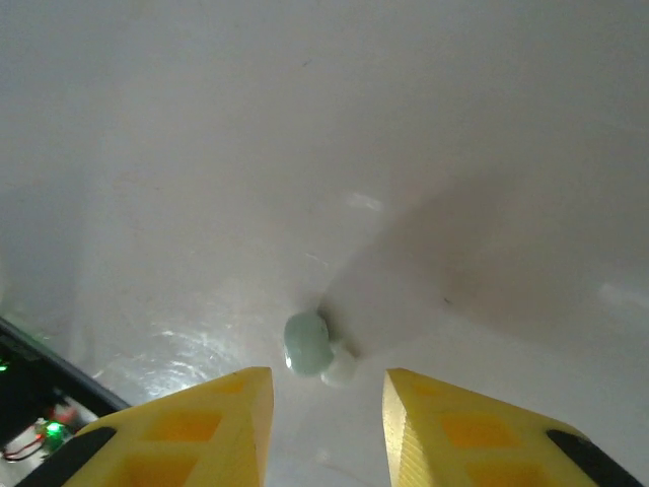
1. What is the true 3D distance from point column 629, row 259 to point column 626, row 33?
As the crow flies, point column 629, row 259 to point column 626, row 33 is 41 millimetres.
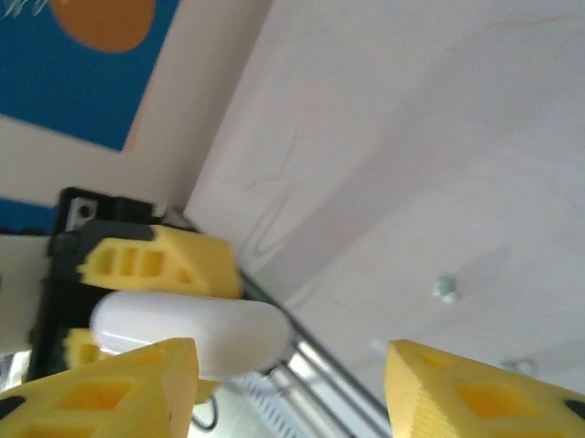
2. What is the true 3D distance from point column 372, row 345 to point column 516, row 241?
As the crow flies, point column 372, row 345 to point column 516, row 241 is 186 millimetres.
